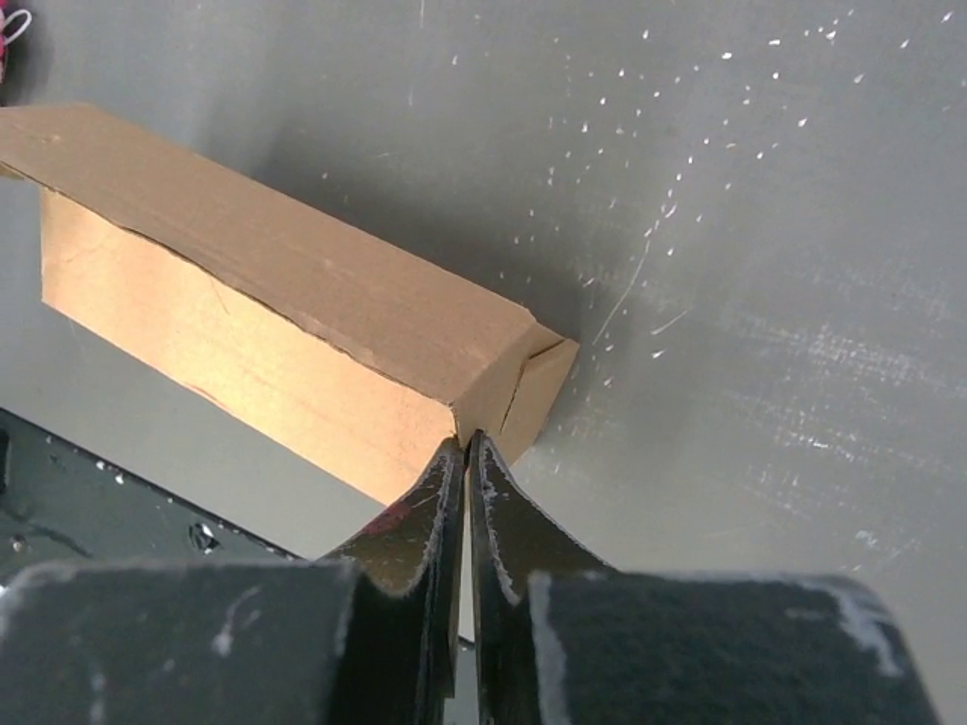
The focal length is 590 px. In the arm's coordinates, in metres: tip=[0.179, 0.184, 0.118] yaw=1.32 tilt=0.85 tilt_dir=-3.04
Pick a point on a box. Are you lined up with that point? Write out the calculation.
Box: pixel (289, 302)
Going straight down, the gripper lands at: (518, 419)
Error right in the image ≈ -0.050 m
Error up in the image ≈ 0.036 m
Image right, in the arm's axes = (cos(yaw), sin(yaw)) = (cos(1.32), sin(1.32)) = (0.248, 0.969)
Image up, in the arm's axes = (-sin(yaw), cos(yaw)) = (-0.969, 0.248)
Move = error right × image right + error up × image up = -0.050 × (0.248, 0.969) + 0.036 × (-0.969, 0.248) = (-0.047, -0.040) m
Target = tip + move = (0.179, 0.184) + (-0.047, -0.040) = (0.132, 0.144) m
Distance to move = √((-0.047)² + (-0.040)²) = 0.062 m
Lined up (within 0.02 m)? 0.062 ≥ 0.02, so no
